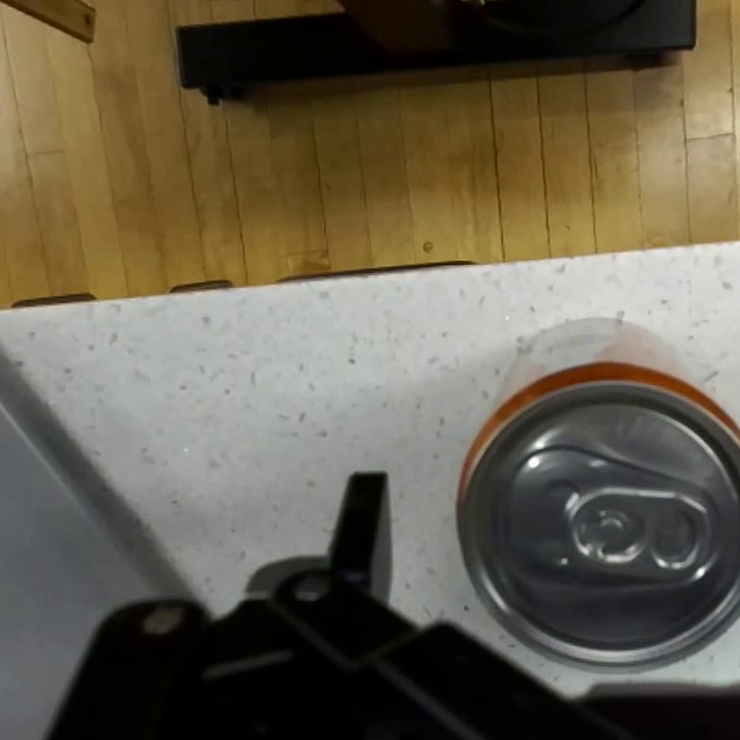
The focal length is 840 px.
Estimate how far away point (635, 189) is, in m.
1.057
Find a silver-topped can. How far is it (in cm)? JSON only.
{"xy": [613, 510], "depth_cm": 14.7}
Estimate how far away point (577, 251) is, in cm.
108.3
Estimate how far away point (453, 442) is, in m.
0.256
